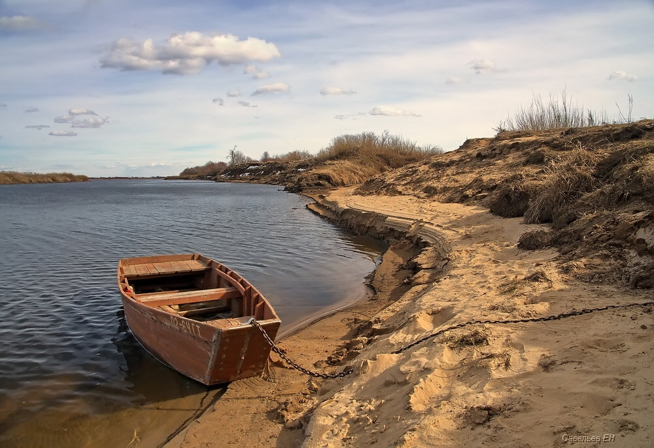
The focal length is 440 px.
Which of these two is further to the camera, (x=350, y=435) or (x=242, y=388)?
(x=242, y=388)

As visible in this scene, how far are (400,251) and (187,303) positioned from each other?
6597mm

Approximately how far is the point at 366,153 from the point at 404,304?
37695 millimetres

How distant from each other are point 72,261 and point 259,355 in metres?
9.95

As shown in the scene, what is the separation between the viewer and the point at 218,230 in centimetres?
1925

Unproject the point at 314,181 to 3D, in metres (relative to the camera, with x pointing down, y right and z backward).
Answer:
(-3.73, -1.07, -39.22)

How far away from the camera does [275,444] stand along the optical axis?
165 inches

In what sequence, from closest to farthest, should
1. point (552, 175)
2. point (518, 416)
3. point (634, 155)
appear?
point (518, 416) < point (634, 155) < point (552, 175)

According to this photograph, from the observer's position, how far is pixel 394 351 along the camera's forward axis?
16.7ft

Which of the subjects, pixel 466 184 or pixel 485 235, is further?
pixel 466 184

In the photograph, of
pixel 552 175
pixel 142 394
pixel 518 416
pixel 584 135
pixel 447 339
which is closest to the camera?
pixel 518 416

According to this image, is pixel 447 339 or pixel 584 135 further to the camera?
pixel 584 135

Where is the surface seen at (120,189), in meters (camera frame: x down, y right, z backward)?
(-4.93, -29.70, -63.66)

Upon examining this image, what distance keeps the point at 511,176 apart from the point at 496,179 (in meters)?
2.21

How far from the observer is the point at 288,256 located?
44.2 feet

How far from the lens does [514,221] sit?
33.9 ft

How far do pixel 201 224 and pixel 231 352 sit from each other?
1666 cm

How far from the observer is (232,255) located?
541 inches

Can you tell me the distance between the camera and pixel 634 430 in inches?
98.7

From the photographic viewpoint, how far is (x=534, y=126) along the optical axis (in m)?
22.0

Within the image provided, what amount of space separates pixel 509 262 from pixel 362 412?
4.66 meters

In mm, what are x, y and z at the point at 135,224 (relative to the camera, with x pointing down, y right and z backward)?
(16, -9364, -21641)

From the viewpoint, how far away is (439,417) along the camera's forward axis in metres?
3.29
